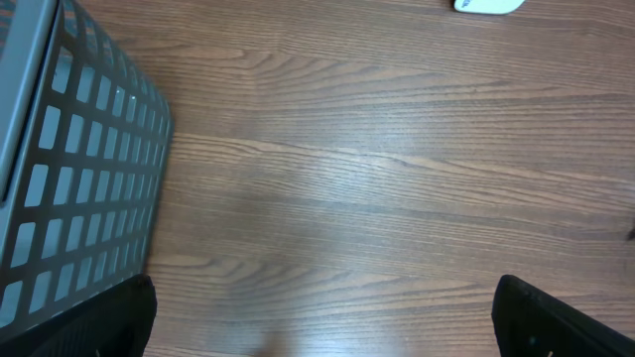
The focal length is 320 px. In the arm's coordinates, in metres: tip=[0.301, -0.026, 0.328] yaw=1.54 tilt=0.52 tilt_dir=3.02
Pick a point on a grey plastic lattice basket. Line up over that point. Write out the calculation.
Grey plastic lattice basket: at (86, 124)
Where the gripper would land: (304, 220)
Offset right in the picture ≈ -0.160 m
Offset up in the picture ≈ 0.081 m
Picture right, in the arm's axes = (cos(yaw), sin(yaw)) = (cos(1.54), sin(1.54)) = (0.031, 1.000)
Picture up, in the arm's axes = (-sin(yaw), cos(yaw)) = (-1.000, 0.031)
Move = offset right * picture right + offset up * picture up = -0.160 * (0.031, 1.000) + 0.081 * (-1.000, 0.031) = (-0.086, -0.157) m
New position = tip + move = (0.301, -0.026) + (-0.086, -0.157) = (0.215, -0.183) m
Length of the move = sqrt((-0.086)^2 + (-0.157)^2) = 0.179 m
Lined up before the move (within 0.02 m)? 0.179 >= 0.02, so no
